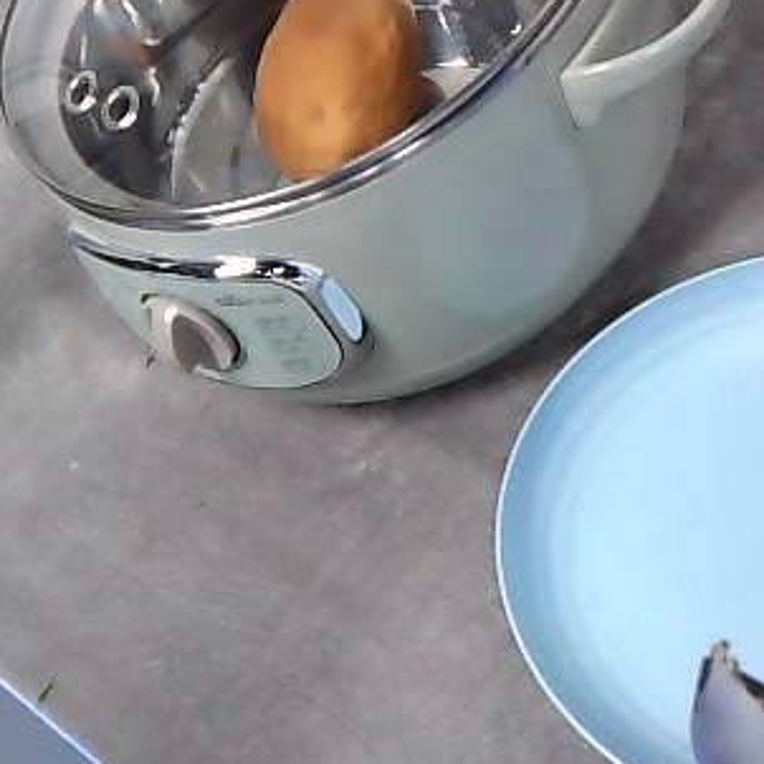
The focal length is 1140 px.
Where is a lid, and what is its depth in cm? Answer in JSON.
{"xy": [132, 41], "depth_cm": 48.2}
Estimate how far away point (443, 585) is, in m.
0.42
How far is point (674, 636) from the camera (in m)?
0.38
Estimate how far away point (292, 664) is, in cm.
43.3
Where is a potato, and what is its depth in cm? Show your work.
Position in the image: (340, 89)
Endpoints: (256, 104), (416, 27)
Apparent size = sqrt((416 - 256)^2 + (104 - 27)^2) = 178 px
Actual size: about 6.8 cm
Depth = focal length * actual size / apparent size = 1140 * 6.8 / 178 = 43.6 cm
